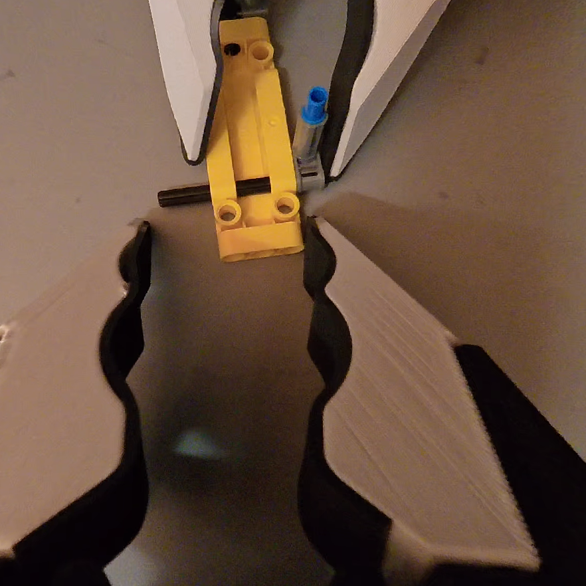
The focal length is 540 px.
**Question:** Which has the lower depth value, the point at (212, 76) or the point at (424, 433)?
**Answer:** I'd say the point at (424, 433).

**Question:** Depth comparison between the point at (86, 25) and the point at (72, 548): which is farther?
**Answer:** The point at (86, 25) lies farther out.

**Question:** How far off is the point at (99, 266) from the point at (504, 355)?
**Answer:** Close to 109 mm.

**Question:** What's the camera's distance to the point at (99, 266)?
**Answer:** 111 mm from the camera.

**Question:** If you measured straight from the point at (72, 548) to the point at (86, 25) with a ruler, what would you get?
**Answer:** Around 157 mm.

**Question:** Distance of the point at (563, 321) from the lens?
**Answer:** Around 158 mm.

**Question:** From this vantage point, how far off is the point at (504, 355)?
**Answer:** Its depth is about 154 mm.

